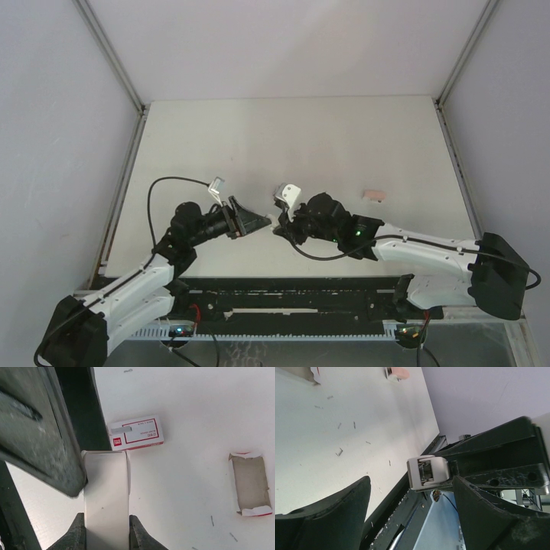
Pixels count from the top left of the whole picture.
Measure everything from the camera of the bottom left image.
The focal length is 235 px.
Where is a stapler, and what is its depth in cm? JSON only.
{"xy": [107, 498], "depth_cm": 11.3}
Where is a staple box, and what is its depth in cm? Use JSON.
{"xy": [136, 433], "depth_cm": 29.3}
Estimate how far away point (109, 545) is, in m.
0.112
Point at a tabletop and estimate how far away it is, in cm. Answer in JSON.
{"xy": [206, 406], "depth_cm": 31.4}
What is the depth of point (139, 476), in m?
0.297
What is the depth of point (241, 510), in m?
0.272
